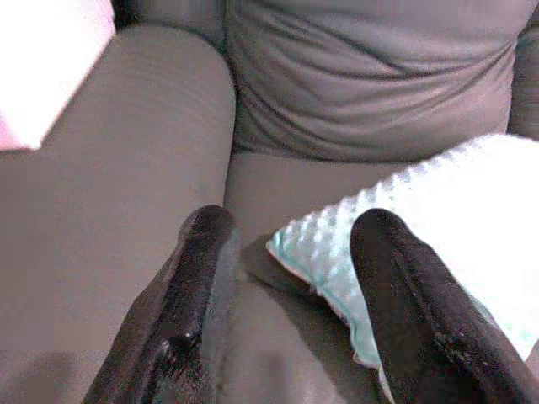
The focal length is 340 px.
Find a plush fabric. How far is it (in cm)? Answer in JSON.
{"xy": [390, 80], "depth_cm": 52.6}
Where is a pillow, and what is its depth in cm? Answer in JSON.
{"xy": [468, 201], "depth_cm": 35.5}
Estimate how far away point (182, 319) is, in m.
0.061
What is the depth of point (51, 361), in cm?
20.8
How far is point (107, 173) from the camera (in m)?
0.305
